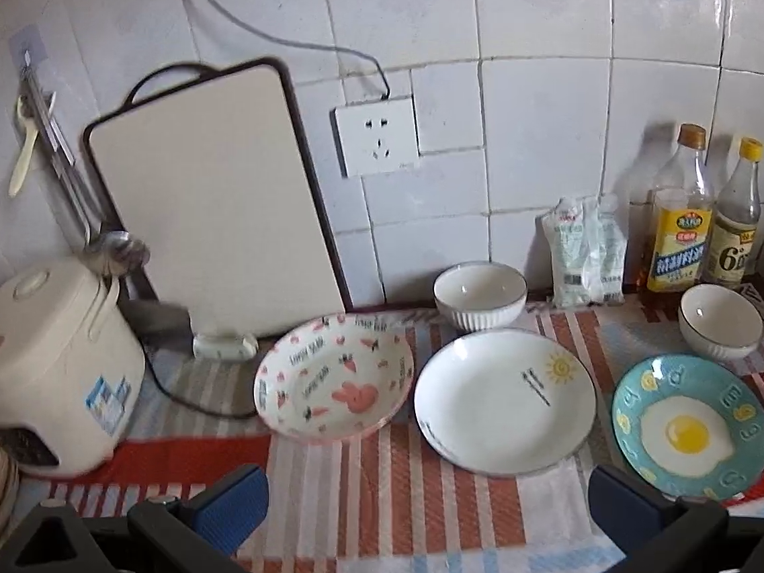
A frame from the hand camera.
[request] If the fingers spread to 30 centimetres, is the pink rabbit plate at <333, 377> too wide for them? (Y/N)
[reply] N
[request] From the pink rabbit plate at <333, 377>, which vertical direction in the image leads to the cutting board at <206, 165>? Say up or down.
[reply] up
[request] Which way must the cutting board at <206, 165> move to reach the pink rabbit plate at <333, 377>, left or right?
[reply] right
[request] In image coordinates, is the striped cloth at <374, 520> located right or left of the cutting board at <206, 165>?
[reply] right
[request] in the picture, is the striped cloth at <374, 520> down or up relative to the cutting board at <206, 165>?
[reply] down
